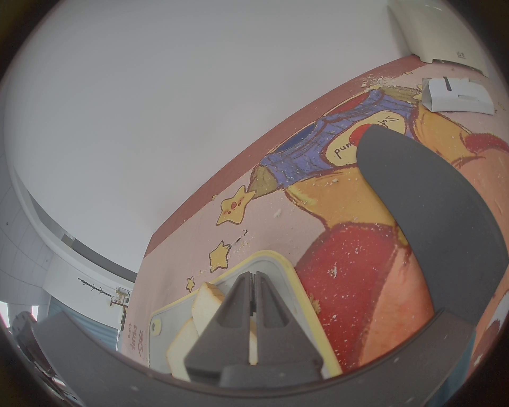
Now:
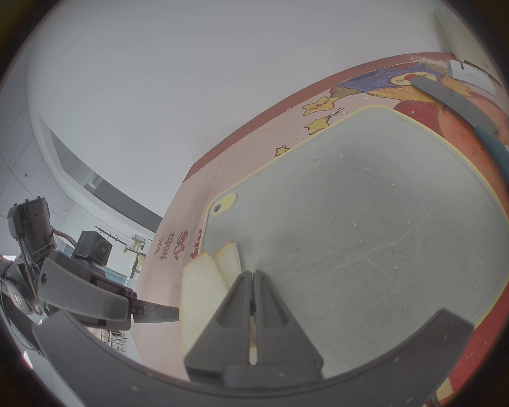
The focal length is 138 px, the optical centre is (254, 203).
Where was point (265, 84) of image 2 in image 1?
[195, 160]
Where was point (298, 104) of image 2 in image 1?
[221, 192]
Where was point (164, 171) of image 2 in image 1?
[129, 239]
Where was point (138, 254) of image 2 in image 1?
[125, 307]
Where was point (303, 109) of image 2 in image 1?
[220, 207]
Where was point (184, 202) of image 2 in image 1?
[141, 291]
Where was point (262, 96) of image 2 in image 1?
[195, 172]
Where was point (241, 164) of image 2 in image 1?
[169, 277]
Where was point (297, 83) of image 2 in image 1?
[227, 152]
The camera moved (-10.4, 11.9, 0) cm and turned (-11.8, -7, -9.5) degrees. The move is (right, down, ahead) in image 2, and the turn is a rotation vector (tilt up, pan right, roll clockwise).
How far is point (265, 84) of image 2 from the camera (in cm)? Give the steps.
In image 1: (195, 160)
Lens distortion: too large to triangulate
Estimated depth ≈ 27.4 cm
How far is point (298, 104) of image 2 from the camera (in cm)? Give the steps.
In image 1: (221, 192)
Lens distortion: too large to triangulate
Estimated depth ≈ 22.4 cm
